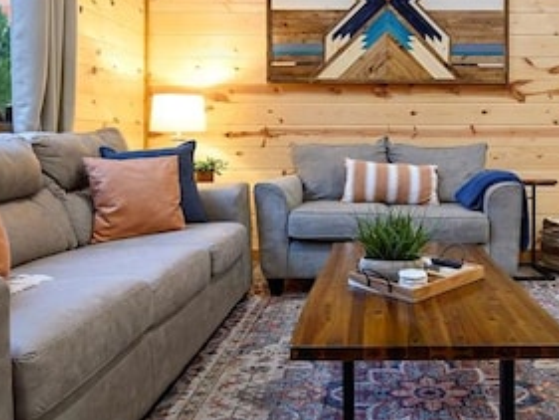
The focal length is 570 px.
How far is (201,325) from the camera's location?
97.6 inches

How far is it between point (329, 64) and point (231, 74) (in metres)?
0.73

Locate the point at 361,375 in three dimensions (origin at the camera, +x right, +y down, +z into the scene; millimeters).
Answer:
(324, 616, 2237)

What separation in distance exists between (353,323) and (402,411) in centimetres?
53

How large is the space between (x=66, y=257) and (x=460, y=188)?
2.37 m

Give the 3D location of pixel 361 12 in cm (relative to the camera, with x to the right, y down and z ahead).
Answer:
(60, -144, 401)

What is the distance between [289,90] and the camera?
4.23 meters

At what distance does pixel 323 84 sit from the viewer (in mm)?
4177

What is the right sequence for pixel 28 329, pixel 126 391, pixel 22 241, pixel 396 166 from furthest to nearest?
1. pixel 396 166
2. pixel 22 241
3. pixel 126 391
4. pixel 28 329

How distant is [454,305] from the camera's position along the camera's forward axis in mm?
1702

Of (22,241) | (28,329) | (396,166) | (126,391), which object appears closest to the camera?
(28,329)

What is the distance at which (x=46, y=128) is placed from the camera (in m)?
3.08

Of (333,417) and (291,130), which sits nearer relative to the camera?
(333,417)

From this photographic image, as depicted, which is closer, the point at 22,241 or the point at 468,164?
the point at 22,241

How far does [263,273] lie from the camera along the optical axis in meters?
3.54

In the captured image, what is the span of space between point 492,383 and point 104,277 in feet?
4.50

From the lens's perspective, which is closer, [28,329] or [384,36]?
[28,329]

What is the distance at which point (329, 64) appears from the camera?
4.11 meters

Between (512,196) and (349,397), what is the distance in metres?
2.05

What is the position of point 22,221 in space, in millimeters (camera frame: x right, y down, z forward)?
(-925, 26, 2359)

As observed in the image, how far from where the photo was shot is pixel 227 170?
4.40 meters

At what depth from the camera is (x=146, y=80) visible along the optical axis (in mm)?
4414

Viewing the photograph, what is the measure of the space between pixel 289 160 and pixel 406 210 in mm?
1181
